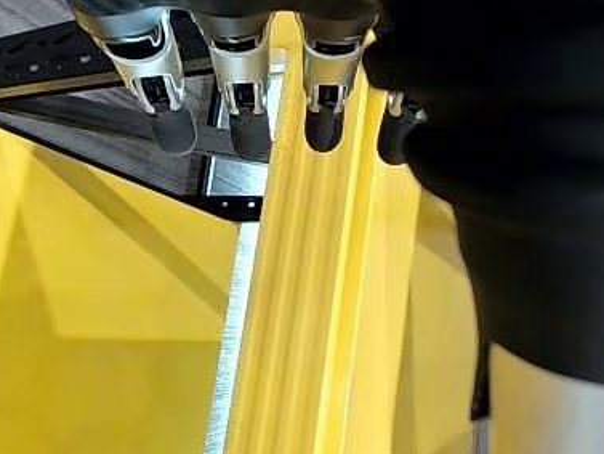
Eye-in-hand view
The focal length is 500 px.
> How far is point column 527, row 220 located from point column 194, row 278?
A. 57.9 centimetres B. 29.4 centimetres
A.
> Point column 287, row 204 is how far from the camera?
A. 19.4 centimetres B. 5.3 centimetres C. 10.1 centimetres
A.
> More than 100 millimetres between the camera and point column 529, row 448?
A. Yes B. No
B.
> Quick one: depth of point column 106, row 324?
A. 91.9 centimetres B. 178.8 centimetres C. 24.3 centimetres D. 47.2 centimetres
D.
